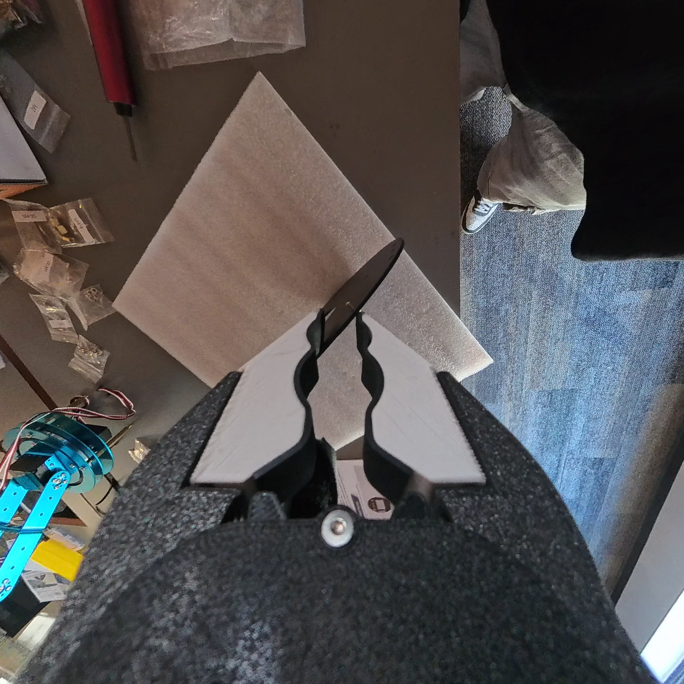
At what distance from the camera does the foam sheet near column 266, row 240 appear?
26.4 centimetres.
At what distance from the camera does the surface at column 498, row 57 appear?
36.1 centimetres.
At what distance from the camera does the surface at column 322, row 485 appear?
10.3 centimetres.
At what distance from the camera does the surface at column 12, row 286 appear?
34.0 centimetres.
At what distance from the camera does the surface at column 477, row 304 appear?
134.1 centimetres.
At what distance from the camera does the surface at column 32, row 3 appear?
20.4 centimetres.
